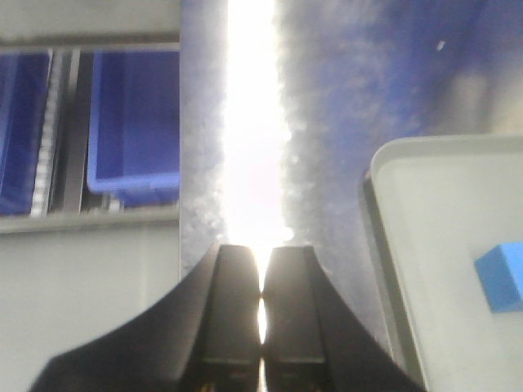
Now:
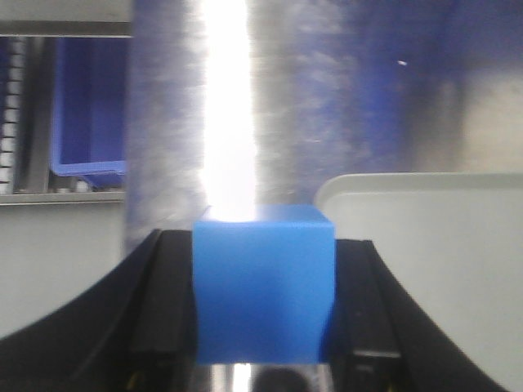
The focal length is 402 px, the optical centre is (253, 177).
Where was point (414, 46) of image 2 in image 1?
[449, 30]
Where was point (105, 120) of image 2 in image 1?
[136, 140]
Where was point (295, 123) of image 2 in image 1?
[340, 100]
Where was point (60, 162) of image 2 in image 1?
[96, 177]
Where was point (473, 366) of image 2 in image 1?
on the gripper
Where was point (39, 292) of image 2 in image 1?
[70, 314]
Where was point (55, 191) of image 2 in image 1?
[88, 211]
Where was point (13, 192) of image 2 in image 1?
[47, 213]
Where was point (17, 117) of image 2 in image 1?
[52, 139]
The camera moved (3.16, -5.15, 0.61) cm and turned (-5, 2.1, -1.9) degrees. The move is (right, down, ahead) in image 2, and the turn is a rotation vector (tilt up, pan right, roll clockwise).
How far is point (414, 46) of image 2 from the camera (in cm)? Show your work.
In image 1: (449, 30)
Lens distortion: small
With the camera's turn undone = (449, 30) rotated by (5, -2.1, 1.9) degrees = (443, -2)
Parallax in y = -2 - 46 = -48 px
Pixels from centre = -2 - 177 = -179 px
Depth = (focal length · move down - pixels from centre · move ahead) / parallax = (402 · (-5.15) - (-179) · 0.61) / (-48) = (-2070.3 - (-109.19)) / (-48) = -1961.11 / (-48) = 40.9 cm
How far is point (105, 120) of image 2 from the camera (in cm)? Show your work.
In image 1: (136, 140)
Lens distortion: small
With the camera's turn undone = (136, 140) rotated by (5, -2.1, 1.9) degrees = (120, 99)
Parallax in y = 99 - 120 = -21 px
Pixels from centre = 99 - 177 = -78 px
Depth = (focal length · move down - pixels from centre · move ahead) / parallax = (402 · (-5.15) - (-78) · 0.61) / (-21) = (-2070.3 - (-47.58)) / (-21) = -2022.72 / (-21) = 96.3 cm
